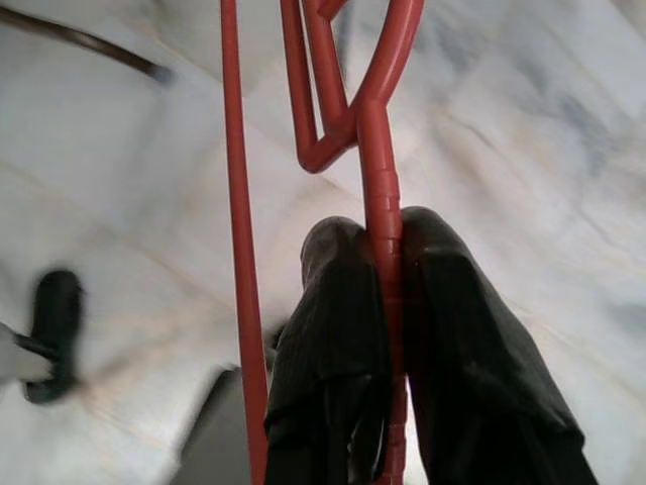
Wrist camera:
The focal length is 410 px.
- camera depth of the point at (386, 214) (mm): 81
- estimated 3D distance, the point at (427, 38) to the point at (112, 220) (mm): 591
- closer to camera (the point at (552, 26) vs the point at (112, 220)): point at (112, 220)
- Euclidean distance the point at (431, 111) to the point at (95, 305) (mm): 595
- the point at (386, 214)–the point at (552, 26) distance (mm): 930
- distance to the point at (427, 38) minus distance to the point at (95, 305) (mm): 113
